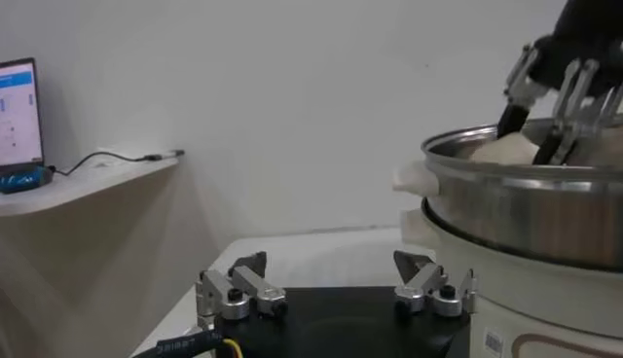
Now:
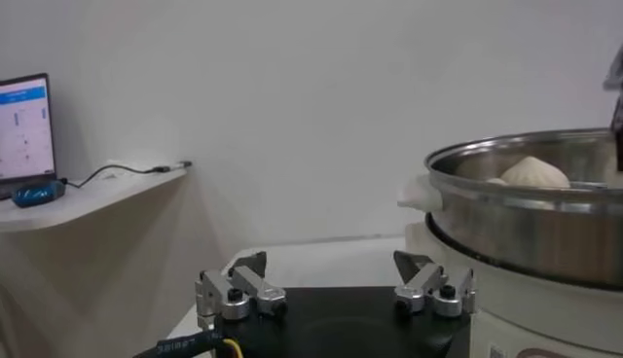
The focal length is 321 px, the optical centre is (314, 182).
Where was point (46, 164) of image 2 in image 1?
[33, 152]
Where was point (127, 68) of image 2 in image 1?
[117, 54]
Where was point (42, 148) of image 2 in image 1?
[29, 135]
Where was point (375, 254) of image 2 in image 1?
[371, 246]
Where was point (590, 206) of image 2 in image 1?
[590, 185]
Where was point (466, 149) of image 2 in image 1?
[464, 136]
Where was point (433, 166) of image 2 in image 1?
[431, 150]
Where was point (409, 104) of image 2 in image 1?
[405, 93]
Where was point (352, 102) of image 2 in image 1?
[348, 90]
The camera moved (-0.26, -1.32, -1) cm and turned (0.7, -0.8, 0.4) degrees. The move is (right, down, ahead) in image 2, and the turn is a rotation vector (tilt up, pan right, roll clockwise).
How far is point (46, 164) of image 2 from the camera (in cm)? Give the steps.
Match in image 1: (33, 152)
Lens distortion: small
Without the rotation = (33, 152) rotated by (-0.7, 0.8, -0.4) degrees = (41, 158)
Disparity in y = 158 - 164 = -6 px, too small to triangulate
Estimated depth: about 73.8 cm
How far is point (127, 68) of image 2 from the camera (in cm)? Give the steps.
Match in image 1: (117, 54)
Lens distortion: small
Without the rotation = (117, 54) rotated by (-0.7, 0.8, -0.4) degrees = (123, 61)
Disparity in y = 61 - 68 = -7 px, too small to triangulate
Estimated depth: about 71.2 cm
